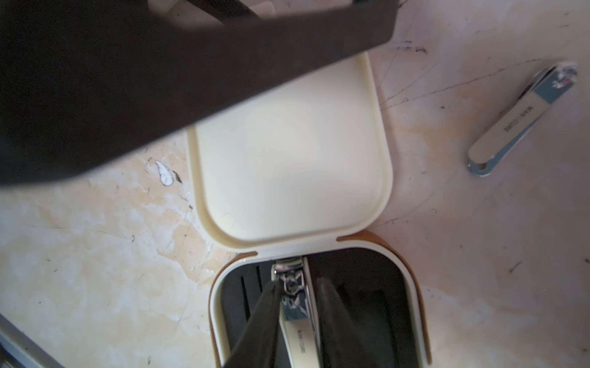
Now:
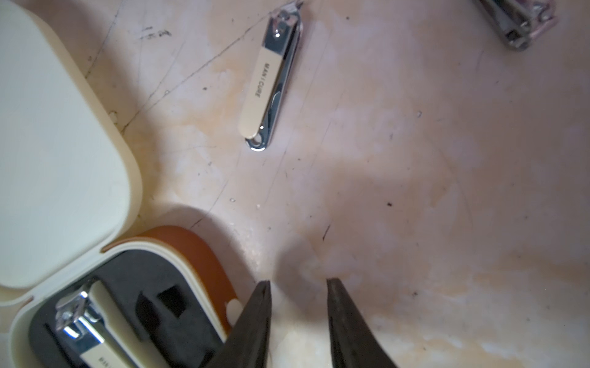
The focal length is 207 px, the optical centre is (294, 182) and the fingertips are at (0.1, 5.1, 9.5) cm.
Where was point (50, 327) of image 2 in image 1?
[244, 281]
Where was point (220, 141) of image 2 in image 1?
[440, 156]
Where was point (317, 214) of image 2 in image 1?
[512, 248]
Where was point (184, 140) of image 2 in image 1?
[406, 145]
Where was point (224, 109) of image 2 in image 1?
[454, 130]
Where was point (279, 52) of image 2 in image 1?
[549, 101]
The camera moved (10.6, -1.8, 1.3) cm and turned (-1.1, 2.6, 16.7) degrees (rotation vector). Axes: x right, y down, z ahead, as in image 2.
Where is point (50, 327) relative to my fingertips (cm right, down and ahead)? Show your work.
In image 1: (244, 281)
Lens distortion: small
With the camera's turn undone = (244, 281) rotated by (1.1, -2.6, -16.7) degrees = (265, 289)
Disparity in x = 265 - 50 = 215 px
Pixels from centre = 265 - 294 = -29 px
Depth = (focal length * move right - pixels from centre * move ahead) / disparity = (207 * 10.6 - (-29) * 1.3) / 215 = (2194.2 - (-37.7)) / 215 = 2231.9 / 215 = 10.4 cm
Right of the camera ≈ -12.3 cm
Down from the camera ≈ 6.9 cm
Offset = (right, down, depth) - fingertips = (-12.3, 6.9, 10.4) - (0.1, 5.1, 9.5) = (-12.4, 1.8, 0.9) cm
Would the fingertips close on that exact spot? no
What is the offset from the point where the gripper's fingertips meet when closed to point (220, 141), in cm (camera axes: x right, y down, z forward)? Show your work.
In image 1: (440, 156)
Lens distortion: small
With the camera's turn undone = (440, 156) rotated by (1.1, -2.6, -16.7) degrees = (413, 114)
Disparity in x = 413 - 220 = 193 px
Pixels from centre = 413 - 294 = 119 px
Depth = (focal length * move right - pixels from centre * move ahead) / disparity = (207 * 10.6 - 119 * 1.3) / 193 = (2194.2 - 154.7) / 193 = 2039.5 / 193 = 10.6 cm
Right of the camera ≈ -3.8 cm
Down from the camera ≈ -1.9 cm
Offset = (right, down, depth) - fingertips = (-3.8, -1.9, 10.6) - (0.1, 5.1, 9.5) = (-3.9, -7.0, 1.1) cm
Would the fingertips close on that exact spot? no
